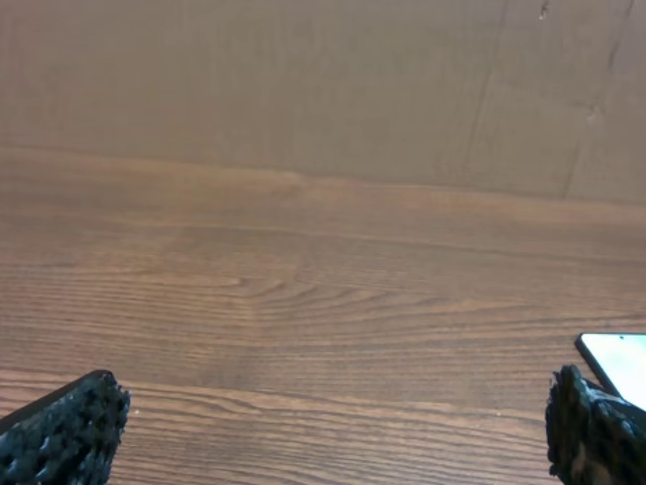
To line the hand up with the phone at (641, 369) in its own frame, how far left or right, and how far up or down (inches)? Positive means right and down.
[+8.9, +6.5]

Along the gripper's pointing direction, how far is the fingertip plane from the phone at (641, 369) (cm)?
18.8

